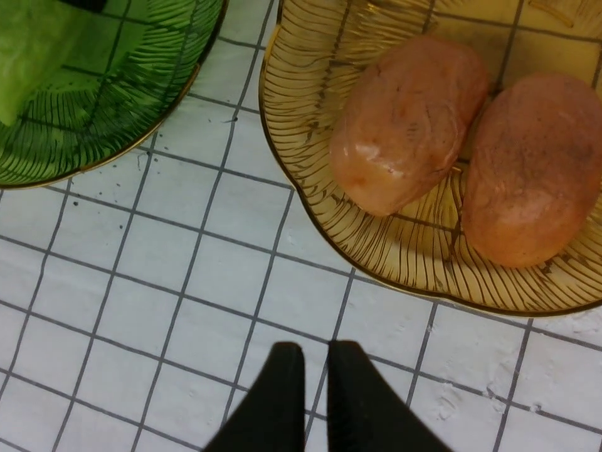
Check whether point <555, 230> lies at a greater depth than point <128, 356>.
no
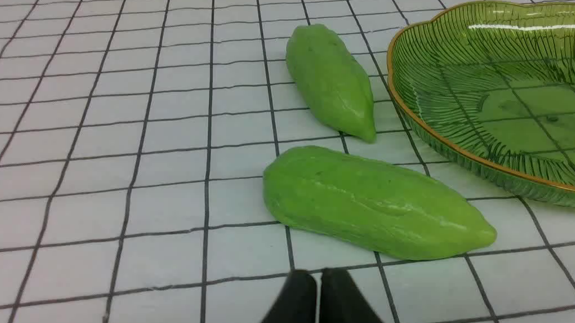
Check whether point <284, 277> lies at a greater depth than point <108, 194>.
no
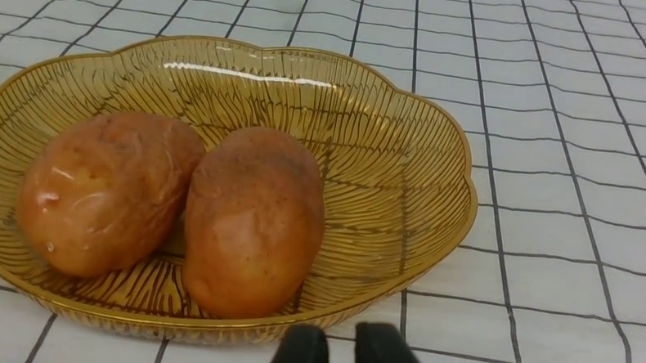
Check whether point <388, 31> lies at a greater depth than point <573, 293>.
yes
